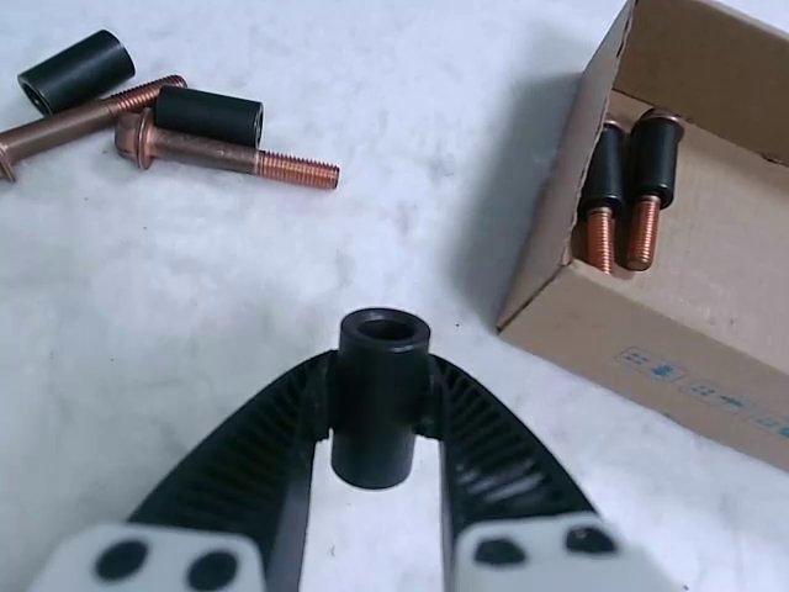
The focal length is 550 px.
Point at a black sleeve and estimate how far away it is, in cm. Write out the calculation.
Location: (380, 396)
Endpoints: (373, 488), (388, 309)
Apparent size = √((388 - 373)² + (488 - 309)²) = 180 px
Real size ≈ 4.1 cm
Depth = focal length · real size / apparent size = 550 · 4.1 / 180 = 12.5 cm
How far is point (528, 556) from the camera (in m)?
0.07
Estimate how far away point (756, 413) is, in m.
0.16
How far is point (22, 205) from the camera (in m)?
0.18
